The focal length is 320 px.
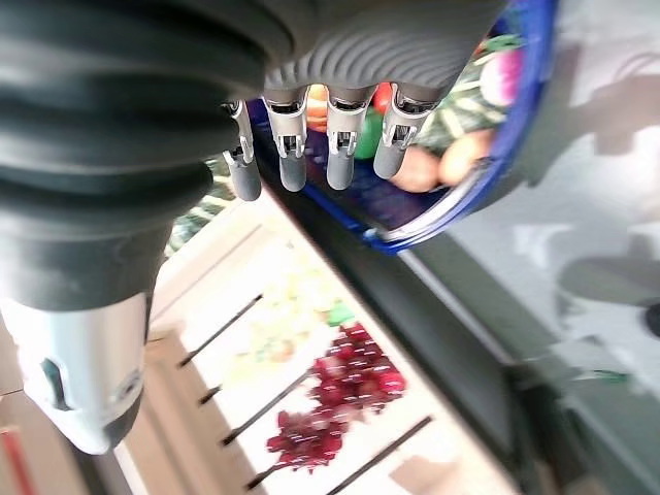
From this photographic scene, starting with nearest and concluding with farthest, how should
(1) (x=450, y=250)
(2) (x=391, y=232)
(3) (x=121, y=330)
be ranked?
(3) (x=121, y=330) < (2) (x=391, y=232) < (1) (x=450, y=250)

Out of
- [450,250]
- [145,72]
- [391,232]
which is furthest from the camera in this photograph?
[450,250]

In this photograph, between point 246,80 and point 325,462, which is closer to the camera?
point 246,80

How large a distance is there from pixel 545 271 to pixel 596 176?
18.8 cm

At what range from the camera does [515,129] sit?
31.5cm

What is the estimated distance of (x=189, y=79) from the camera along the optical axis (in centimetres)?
5.1

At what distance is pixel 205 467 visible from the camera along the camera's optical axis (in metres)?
0.520

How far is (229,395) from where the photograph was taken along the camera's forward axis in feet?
1.839

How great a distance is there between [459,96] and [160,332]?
1.940ft

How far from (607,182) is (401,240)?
0.397 metres

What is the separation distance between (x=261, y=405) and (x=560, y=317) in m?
0.593

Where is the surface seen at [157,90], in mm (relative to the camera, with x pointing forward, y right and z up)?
(49, -24, 26)

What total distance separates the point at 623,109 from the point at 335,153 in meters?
0.589

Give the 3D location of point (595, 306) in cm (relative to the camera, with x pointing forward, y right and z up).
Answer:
(60.5, 51.4, -7.7)

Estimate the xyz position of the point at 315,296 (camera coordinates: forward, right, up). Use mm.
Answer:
(489, 0, -48)

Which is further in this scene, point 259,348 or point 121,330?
point 259,348

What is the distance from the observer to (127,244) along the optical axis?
0.200 feet

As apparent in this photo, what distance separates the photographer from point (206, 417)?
1.862 feet

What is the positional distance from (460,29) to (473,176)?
310mm

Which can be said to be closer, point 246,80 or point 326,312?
point 246,80

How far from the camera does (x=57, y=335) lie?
0.208 ft

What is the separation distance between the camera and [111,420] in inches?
3.13

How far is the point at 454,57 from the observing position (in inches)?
3.37
